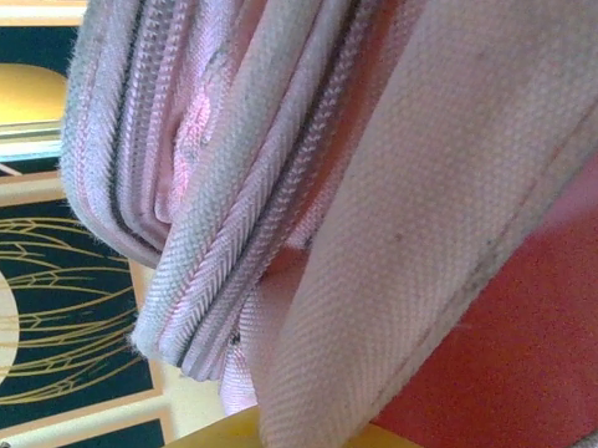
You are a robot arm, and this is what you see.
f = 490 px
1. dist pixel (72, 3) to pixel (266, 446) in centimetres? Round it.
55
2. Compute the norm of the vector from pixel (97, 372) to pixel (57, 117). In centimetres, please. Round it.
38
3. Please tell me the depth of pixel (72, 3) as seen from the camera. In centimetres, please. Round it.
50
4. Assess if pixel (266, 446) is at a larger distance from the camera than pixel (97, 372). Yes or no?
No.
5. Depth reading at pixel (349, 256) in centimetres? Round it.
5
